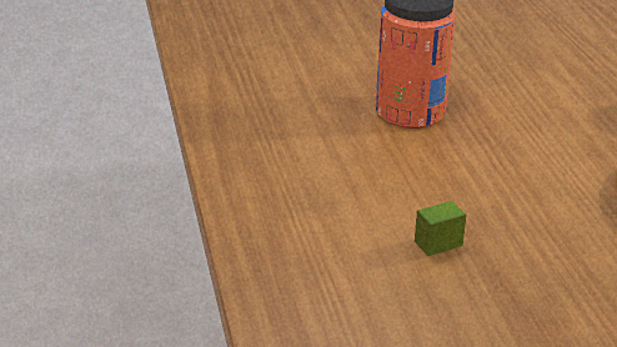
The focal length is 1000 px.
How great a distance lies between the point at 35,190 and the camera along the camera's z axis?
2687 mm

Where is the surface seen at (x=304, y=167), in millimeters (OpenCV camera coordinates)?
(-5, -6, 1104)

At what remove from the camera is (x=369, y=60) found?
1.326 m

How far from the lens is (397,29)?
1.112m

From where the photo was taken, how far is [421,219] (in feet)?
3.170

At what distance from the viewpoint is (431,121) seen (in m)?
1.174

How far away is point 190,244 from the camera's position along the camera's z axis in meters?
2.499

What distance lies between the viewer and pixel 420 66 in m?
1.128

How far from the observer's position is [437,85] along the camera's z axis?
1.150 meters

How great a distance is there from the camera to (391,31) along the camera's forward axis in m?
1.120
